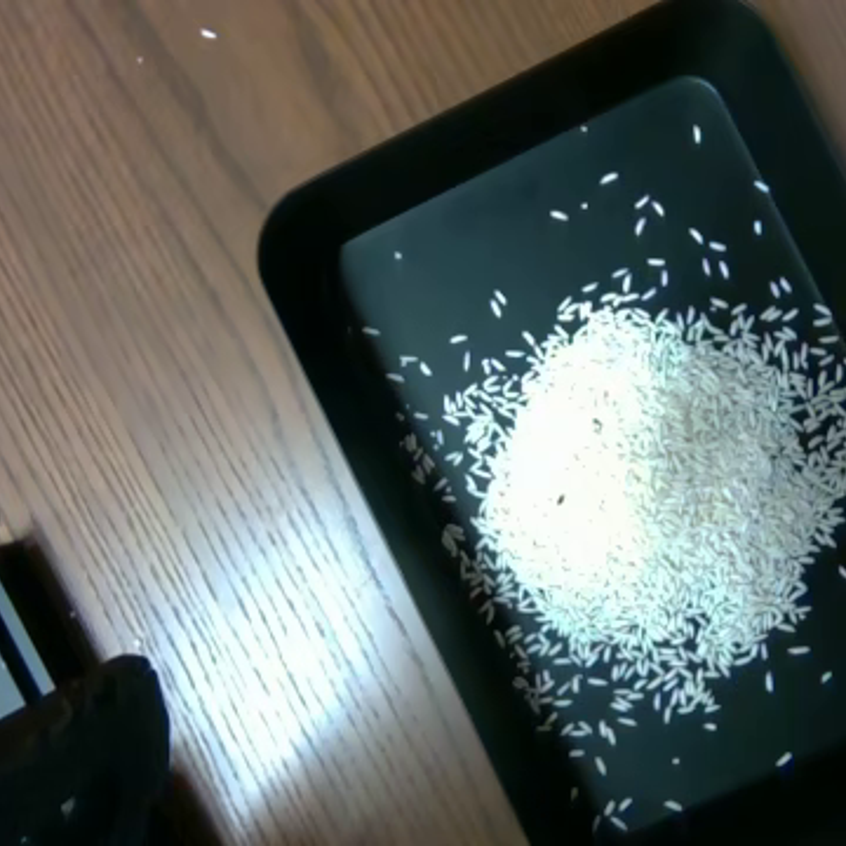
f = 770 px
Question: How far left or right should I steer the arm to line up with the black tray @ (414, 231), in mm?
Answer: Probably 39 mm to the left.

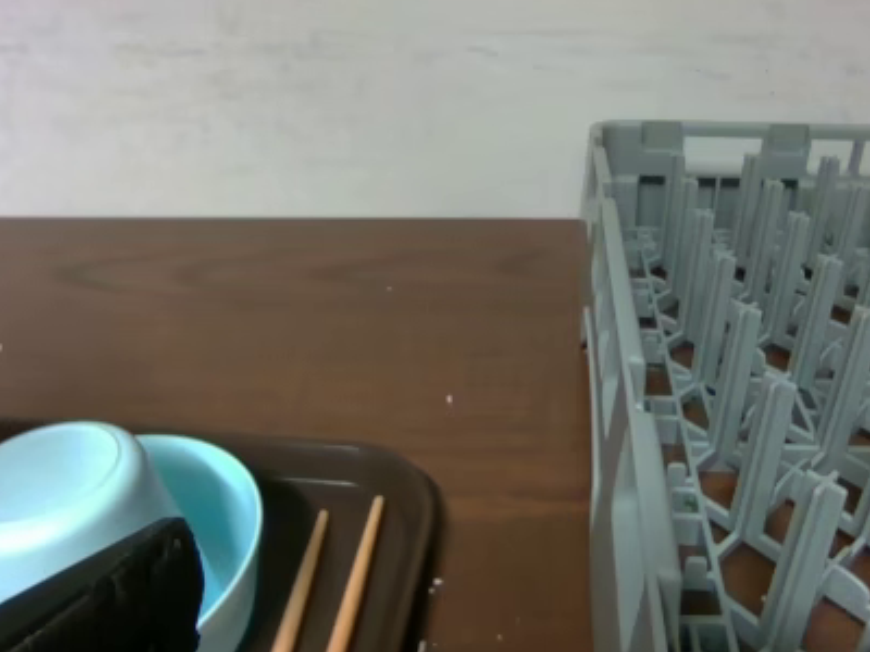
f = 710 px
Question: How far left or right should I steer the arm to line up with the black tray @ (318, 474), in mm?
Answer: Probably 101 mm to the left.

